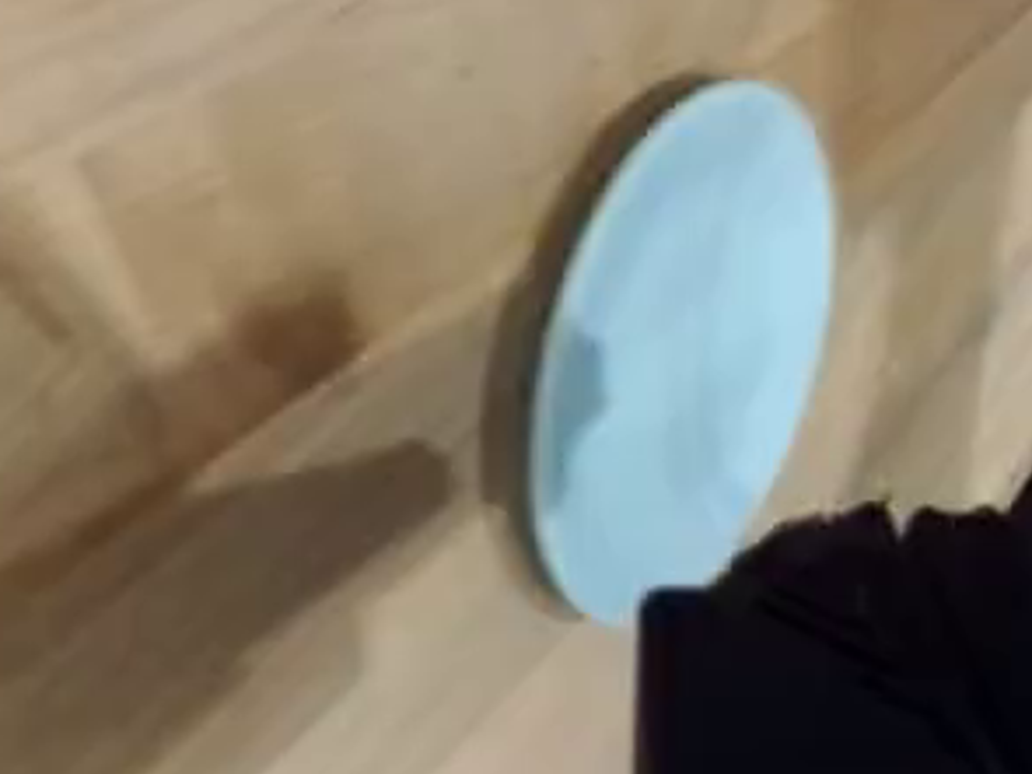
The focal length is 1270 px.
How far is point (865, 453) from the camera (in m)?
0.392
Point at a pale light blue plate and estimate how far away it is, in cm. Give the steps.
Position in the image: (683, 344)
Opposite edges: (591, 616), (768, 84)
Size in pixels = √((768 - 591)² + (616 - 84)²) = 561 px
Actual size ≈ 11.2 cm
Depth = focal length · actual size / size in pixels = 1270 · 11.2 / 561 = 25.4 cm
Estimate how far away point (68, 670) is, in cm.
16.1
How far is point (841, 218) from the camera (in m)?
0.325
